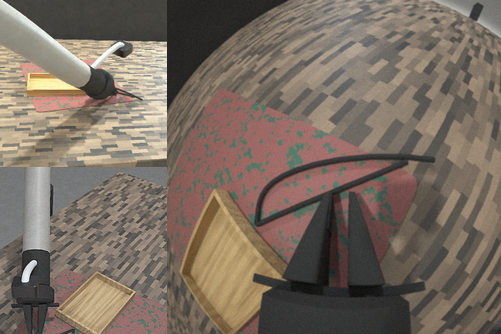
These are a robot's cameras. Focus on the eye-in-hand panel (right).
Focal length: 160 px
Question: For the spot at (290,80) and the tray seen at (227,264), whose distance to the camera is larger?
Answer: spot at (290,80)

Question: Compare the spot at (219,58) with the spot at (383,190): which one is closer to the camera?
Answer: spot at (383,190)

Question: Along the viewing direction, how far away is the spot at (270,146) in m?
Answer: 0.155

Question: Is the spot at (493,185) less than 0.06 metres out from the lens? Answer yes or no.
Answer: No.

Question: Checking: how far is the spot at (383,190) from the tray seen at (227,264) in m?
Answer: 0.182

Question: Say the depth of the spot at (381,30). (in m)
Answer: 0.188

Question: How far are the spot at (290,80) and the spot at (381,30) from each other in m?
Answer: 0.173

